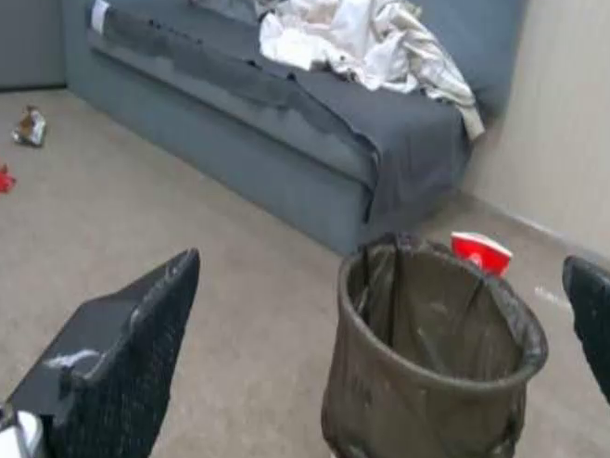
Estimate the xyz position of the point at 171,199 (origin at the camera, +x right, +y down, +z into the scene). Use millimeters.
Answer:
(-366, -57, 1287)

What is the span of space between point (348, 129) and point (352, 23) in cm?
42.9

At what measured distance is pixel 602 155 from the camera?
1.417 m

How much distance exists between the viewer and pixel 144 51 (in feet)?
4.918

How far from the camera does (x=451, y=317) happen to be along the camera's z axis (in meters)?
0.641

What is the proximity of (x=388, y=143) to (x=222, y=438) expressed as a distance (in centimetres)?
62.1

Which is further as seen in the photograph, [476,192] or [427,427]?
[476,192]

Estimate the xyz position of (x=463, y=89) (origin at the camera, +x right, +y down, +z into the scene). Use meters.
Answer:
(0.493, -0.322, 1.407)

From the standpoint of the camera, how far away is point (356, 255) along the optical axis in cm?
60.8

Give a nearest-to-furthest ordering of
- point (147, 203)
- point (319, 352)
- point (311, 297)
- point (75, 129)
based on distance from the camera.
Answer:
point (319, 352) → point (311, 297) → point (147, 203) → point (75, 129)

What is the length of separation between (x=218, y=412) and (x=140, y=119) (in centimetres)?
112.3

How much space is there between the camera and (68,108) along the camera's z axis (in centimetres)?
171.9

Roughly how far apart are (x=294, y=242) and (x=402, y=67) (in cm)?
54.1

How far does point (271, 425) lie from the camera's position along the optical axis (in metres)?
0.705

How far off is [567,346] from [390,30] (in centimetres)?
83.0

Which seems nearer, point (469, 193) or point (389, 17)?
point (389, 17)

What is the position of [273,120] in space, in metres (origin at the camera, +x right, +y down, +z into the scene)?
(-0.079, -0.209, 1.208)

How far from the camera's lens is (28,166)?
1.305 metres

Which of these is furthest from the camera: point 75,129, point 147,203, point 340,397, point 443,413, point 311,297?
point 75,129

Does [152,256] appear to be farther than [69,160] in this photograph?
No

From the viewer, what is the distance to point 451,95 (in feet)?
4.544

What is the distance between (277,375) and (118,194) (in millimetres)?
691

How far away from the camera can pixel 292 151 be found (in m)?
1.205
